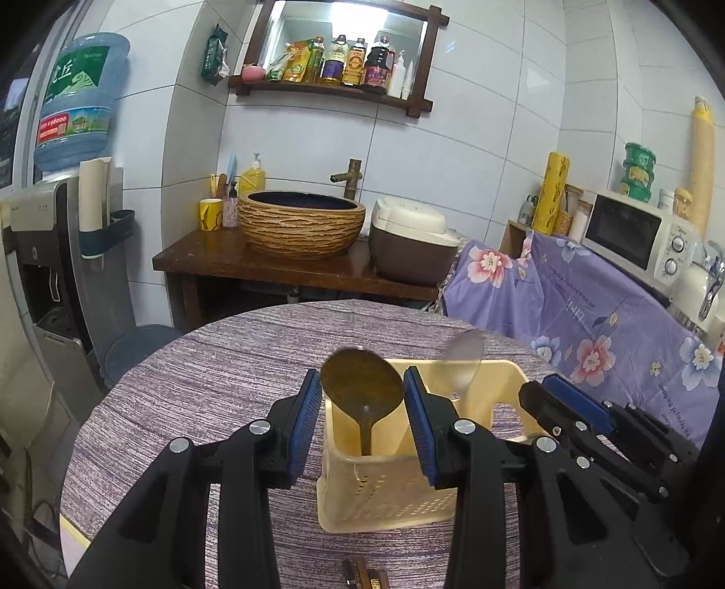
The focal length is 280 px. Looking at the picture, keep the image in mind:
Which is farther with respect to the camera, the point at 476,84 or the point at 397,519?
the point at 476,84

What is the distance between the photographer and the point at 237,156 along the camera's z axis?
894 mm

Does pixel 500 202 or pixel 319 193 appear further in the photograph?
pixel 500 202

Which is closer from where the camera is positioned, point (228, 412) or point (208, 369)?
point (228, 412)

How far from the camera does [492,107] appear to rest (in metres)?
0.879

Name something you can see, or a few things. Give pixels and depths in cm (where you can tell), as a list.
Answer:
- cream plastic utensil basket [385,494]: 13.5 cm
- cloth-covered shelf [580,299]: 70.6 cm
- bronze spoon [363,385]
- wooden counter [272,267]: 65.5 cm
- purple-clothed round table [204,372]: 31.4 cm
- rice cooker [413,240]: 62.9 cm

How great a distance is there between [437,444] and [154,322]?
39.19 inches

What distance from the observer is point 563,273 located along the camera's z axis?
0.797 meters

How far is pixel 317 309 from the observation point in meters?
0.508

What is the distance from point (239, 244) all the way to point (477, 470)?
32.99 inches

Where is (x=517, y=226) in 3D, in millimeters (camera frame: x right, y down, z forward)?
(689, -348, 1069)

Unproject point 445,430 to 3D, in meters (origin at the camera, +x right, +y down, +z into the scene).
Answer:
(0.026, 0.040, 0.078)

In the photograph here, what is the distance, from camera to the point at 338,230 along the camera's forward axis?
0.701 metres

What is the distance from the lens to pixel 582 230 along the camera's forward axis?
2.612 feet

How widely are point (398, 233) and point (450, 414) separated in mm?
585

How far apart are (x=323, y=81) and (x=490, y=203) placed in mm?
859

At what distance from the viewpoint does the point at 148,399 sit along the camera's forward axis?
24.5 centimetres

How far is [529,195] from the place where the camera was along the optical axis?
3.551ft
